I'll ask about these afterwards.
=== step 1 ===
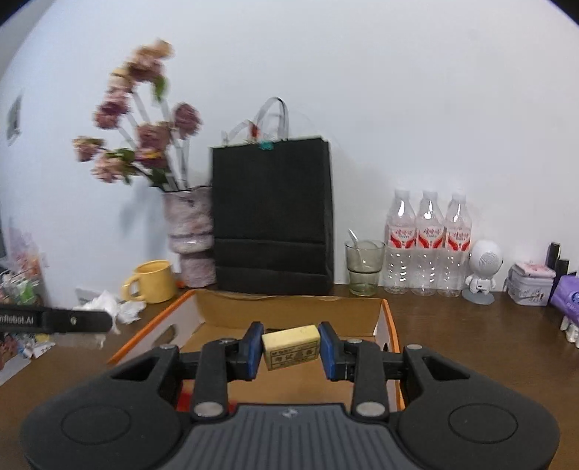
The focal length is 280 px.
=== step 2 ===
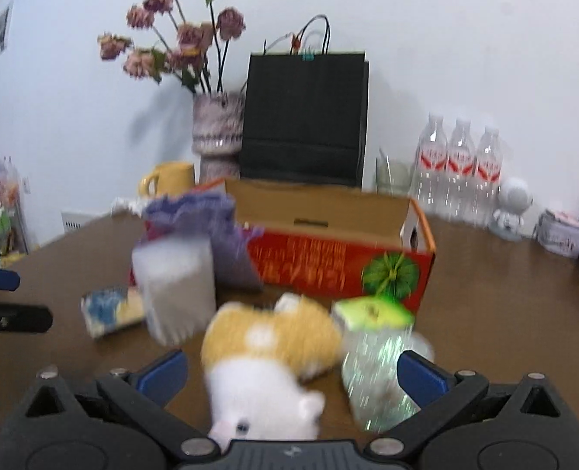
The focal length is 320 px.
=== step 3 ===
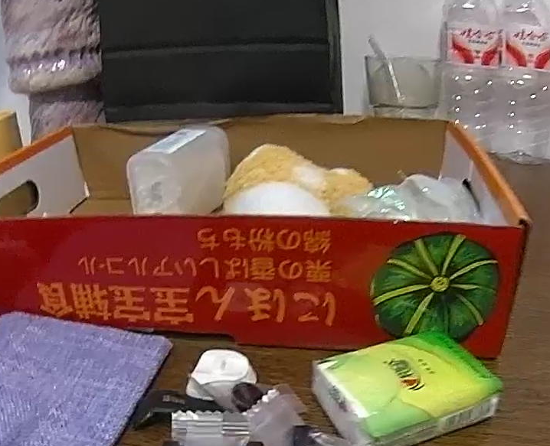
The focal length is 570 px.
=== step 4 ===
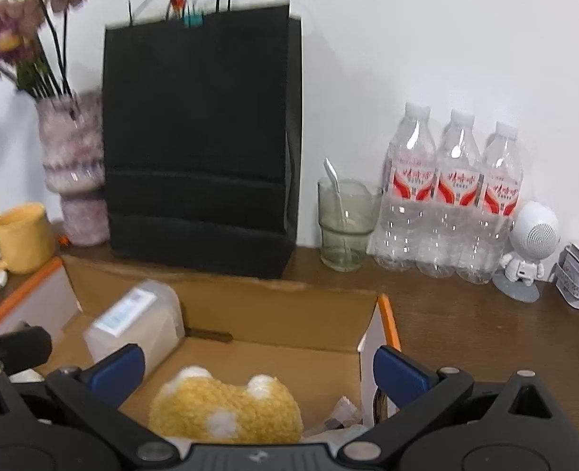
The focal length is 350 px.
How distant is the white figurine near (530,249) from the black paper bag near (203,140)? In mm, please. 447 mm
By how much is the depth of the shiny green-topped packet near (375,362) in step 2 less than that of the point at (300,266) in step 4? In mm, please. 298 mm
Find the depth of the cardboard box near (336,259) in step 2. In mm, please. 311 mm
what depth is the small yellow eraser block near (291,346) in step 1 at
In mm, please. 115 mm
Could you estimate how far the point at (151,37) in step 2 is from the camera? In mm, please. 761 mm
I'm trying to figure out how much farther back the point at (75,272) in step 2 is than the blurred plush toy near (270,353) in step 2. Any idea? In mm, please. 189 mm
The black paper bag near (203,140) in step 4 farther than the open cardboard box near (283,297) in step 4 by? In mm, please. 85 mm
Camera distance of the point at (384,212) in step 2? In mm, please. 505 mm
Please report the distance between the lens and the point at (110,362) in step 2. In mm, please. 226 mm
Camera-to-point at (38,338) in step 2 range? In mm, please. 241 mm
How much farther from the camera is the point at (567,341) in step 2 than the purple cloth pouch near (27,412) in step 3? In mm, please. 52 mm
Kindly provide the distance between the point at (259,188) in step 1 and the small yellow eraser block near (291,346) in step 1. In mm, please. 451 mm
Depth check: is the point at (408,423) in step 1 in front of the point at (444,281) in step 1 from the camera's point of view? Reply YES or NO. YES
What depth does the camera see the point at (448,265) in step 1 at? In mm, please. 514 mm
